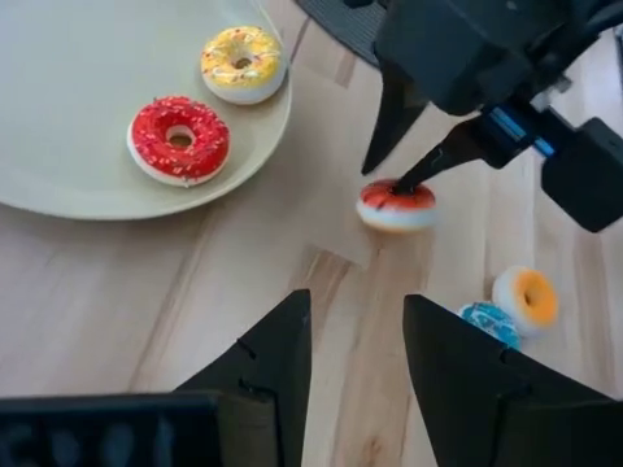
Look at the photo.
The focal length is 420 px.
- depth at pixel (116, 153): 215mm.
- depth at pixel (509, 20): 135mm.
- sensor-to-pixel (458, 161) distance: 213mm.
